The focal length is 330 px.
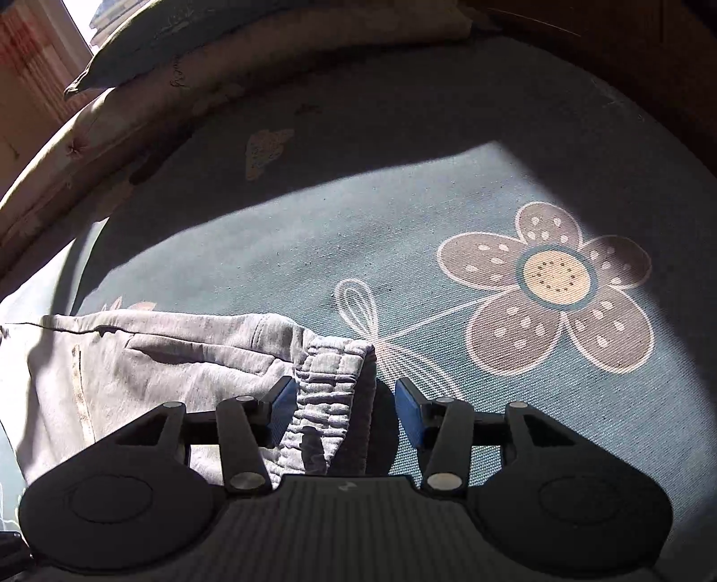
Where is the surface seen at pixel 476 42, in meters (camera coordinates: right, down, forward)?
(0.240, -0.513, 0.457)

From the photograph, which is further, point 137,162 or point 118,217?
point 137,162

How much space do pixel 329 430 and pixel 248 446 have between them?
3.03 inches

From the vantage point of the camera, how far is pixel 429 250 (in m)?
0.232

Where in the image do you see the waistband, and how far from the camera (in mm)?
(333,390), 150 mm

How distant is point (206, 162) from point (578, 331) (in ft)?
1.594

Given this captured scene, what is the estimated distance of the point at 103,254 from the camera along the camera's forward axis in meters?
0.389

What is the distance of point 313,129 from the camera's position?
37.6cm

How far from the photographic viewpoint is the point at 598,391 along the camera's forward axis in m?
0.147

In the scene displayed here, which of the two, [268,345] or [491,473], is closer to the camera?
[491,473]

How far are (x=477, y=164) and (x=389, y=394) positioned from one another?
217 millimetres

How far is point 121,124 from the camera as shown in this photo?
1.668 feet

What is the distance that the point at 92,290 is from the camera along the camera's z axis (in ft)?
1.145

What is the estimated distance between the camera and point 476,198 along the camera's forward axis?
0.245 metres

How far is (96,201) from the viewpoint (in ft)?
1.777

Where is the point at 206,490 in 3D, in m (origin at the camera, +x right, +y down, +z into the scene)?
(-0.027, 0.034, 0.052)

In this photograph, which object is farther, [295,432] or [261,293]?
[261,293]

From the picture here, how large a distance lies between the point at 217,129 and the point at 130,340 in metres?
0.419
